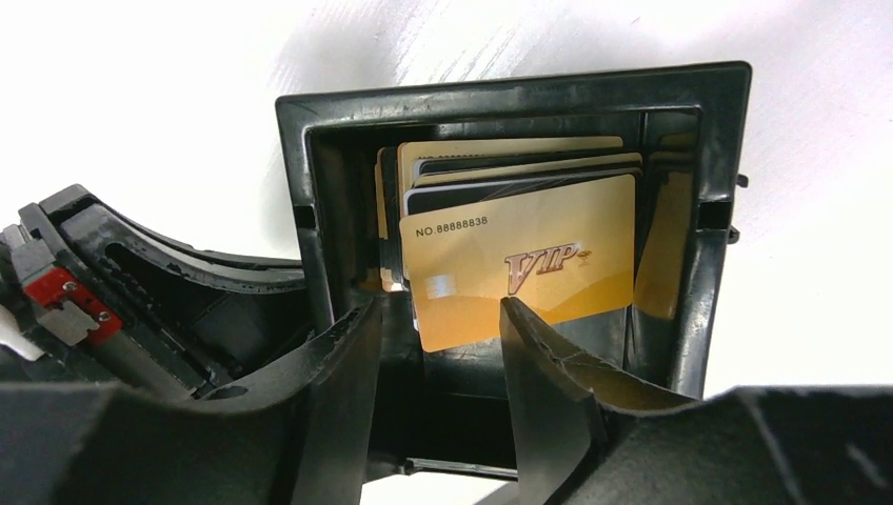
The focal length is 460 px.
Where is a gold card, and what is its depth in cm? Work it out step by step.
Location: (531, 246)
Edge pixels: (413, 285), (633, 241)
Size in the image = sqrt((633 - 413)**2 + (285 - 241)**2) = 224 px
Physical size ~ 8.1 cm
Depth = focal length * physical size / size in the image = 460 * 8.1 / 224 = 16.6 cm
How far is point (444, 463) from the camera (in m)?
0.207
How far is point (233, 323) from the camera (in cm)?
14.6
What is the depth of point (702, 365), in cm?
13.2
